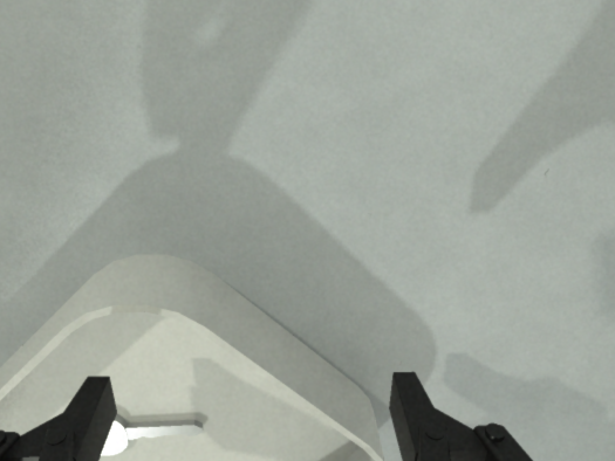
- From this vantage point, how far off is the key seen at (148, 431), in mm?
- From the look of it, the key seen at (148, 431) is 199 mm from the camera.
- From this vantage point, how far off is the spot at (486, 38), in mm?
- From the look of it, the spot at (486, 38) is 139 mm from the camera.
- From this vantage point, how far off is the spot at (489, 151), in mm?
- From the look of it, the spot at (489, 151) is 156 mm from the camera.
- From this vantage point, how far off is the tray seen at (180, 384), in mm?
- From the look of it, the tray seen at (180, 384) is 192 mm from the camera.
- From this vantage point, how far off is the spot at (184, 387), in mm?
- From the look of it, the spot at (184, 387) is 193 mm from the camera.
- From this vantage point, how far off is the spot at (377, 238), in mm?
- From the look of it, the spot at (377, 238) is 168 mm from the camera.
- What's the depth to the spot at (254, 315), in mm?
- The spot at (254, 315) appears at a camera distance of 175 mm.
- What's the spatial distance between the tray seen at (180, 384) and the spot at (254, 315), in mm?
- distance from the tray seen at (180, 384) to the spot at (254, 315) is roughly 46 mm
